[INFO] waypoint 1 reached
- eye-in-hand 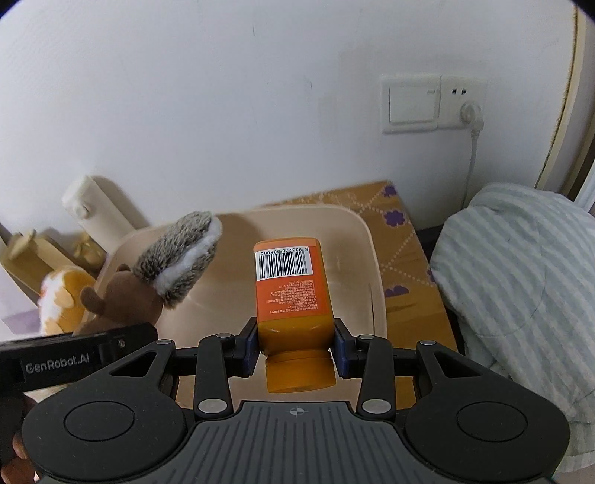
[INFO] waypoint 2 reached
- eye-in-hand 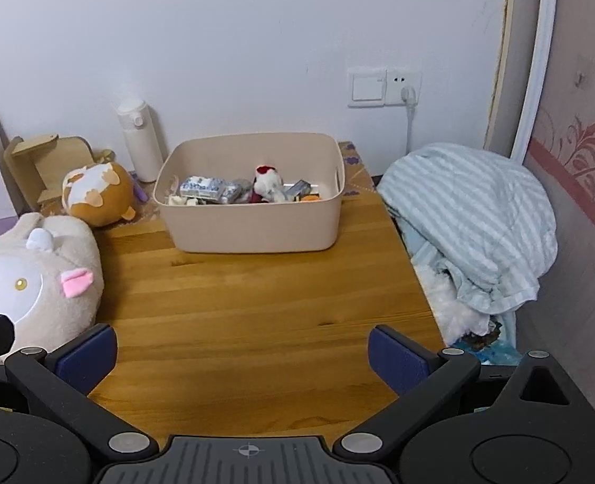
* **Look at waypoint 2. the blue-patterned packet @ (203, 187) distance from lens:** 61.2cm
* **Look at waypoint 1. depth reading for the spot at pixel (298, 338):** 11.5cm
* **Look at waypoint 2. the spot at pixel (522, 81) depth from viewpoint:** 76.9cm
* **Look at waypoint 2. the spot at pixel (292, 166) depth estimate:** 72.7cm
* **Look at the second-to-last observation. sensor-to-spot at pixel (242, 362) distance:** 9.4cm
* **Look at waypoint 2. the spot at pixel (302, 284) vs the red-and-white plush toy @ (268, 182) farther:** The red-and-white plush toy @ (268, 182)
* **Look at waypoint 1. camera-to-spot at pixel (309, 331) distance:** 11.4cm
